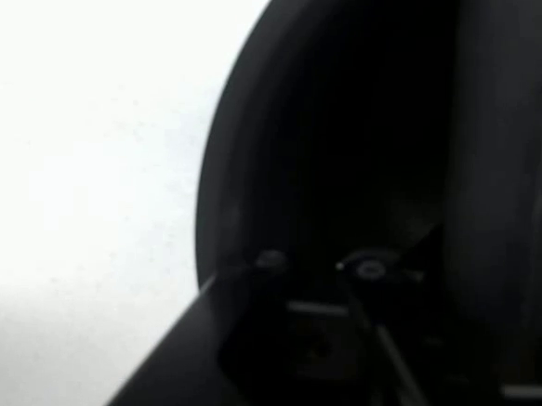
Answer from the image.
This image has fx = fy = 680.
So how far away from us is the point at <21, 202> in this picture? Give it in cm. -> The depth is 42.4cm.
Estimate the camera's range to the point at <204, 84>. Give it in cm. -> Somewhere near 37.9cm.
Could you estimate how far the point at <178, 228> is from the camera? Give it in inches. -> Somewhere near 16.4in.
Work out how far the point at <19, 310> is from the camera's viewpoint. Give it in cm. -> The point at <19, 310> sits about 45.5cm away.
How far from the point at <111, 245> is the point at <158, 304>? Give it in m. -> Approximately 0.047m.
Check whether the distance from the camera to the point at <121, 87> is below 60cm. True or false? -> True.
